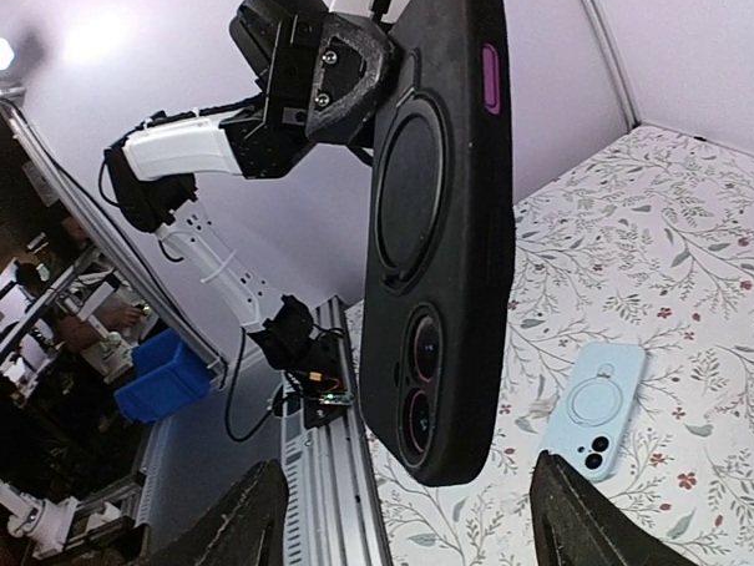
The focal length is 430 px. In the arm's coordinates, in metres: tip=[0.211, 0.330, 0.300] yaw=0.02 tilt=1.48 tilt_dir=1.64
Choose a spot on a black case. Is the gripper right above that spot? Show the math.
Black case: pixel (441, 232)
Spot straight below the gripper: (406, 481)
Gap right in the picture ≈ 0.033 m
Gap up in the picture ≈ 0.030 m
Picture right, in the arm's axes = (cos(yaw), sin(yaw)) = (cos(0.02), sin(0.02)) = (1.000, 0.020)
Picture up, in the arm's axes = (-sin(yaw), cos(yaw)) = (-0.020, 1.000)
Move = gap right · picture right + gap up · picture up = 0.033 · (1.000, 0.020) + 0.030 · (-0.020, 1.000) = (0.032, 0.031) m
New position = tip + move = (0.211, 0.330) + (0.032, 0.031) = (0.243, 0.361) m
Distance to move = √(0.032² + 0.031²) = 0.045 m
Lined up (within 0.02 m)? 0.045 ≥ 0.02, so no
